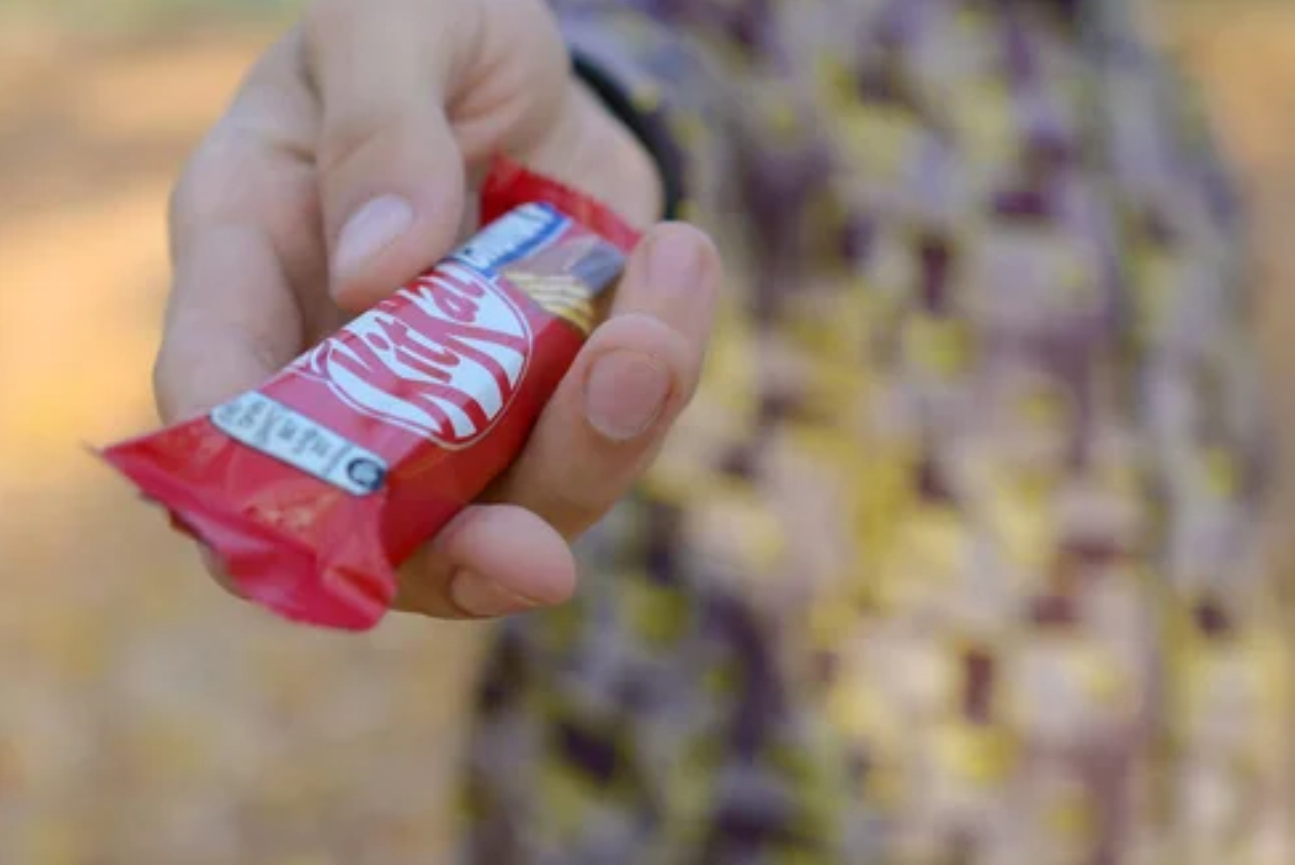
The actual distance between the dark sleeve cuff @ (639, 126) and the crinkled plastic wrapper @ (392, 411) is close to 12 cm.
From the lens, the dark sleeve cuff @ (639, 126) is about 50 cm away.
